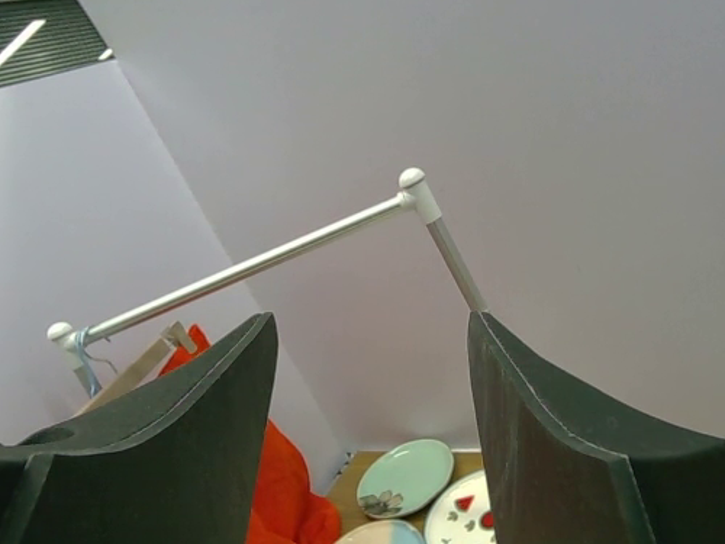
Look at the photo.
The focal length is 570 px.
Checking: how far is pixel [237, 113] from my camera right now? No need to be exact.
99cm.
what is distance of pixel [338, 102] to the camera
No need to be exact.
87cm.
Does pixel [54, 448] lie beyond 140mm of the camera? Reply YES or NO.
NO.
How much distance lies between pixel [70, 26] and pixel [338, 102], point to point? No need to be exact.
304cm.
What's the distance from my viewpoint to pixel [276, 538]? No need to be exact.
90cm.
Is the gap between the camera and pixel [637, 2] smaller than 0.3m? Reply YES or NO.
NO.
